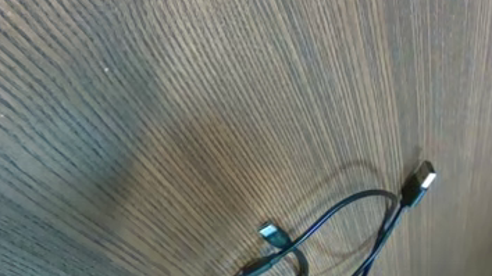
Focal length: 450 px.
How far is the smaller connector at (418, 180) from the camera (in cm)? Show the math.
Real size: about 3.3 cm
Edge pixels: (402, 205), (431, 163)
Size in pixels = sqrt((431 - 402)^2 + (205 - 163)^2) = 51 px
Depth = focal length * real size / size in pixels = 450 * 3.3 / 51 = 29.1 cm
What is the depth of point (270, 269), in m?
0.266
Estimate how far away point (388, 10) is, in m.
0.185
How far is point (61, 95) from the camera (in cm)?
13.3
